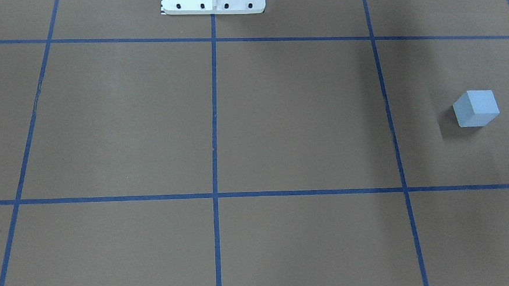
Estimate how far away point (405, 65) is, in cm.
99.7
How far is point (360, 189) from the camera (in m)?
0.853
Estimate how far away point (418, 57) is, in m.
1.011
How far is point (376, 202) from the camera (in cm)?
84.7
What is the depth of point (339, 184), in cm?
85.5
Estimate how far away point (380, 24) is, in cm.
104.6
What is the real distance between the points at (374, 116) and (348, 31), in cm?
24.4
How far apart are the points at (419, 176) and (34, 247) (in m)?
0.801
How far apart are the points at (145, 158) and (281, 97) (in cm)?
33.7
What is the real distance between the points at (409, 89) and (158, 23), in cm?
63.6
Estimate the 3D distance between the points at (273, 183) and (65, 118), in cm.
47.8
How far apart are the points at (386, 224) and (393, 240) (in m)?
0.033
